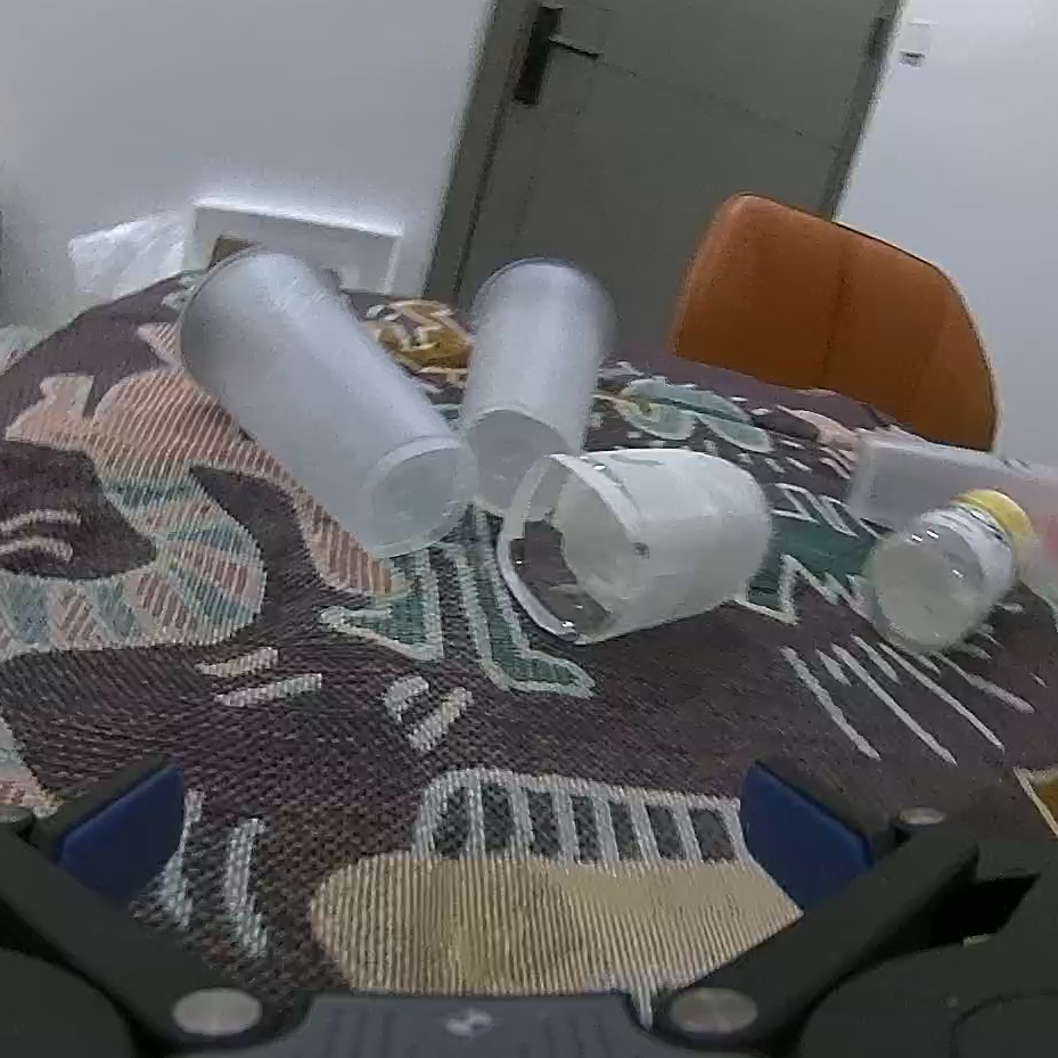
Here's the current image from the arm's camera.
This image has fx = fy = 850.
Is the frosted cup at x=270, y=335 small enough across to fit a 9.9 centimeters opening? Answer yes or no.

yes

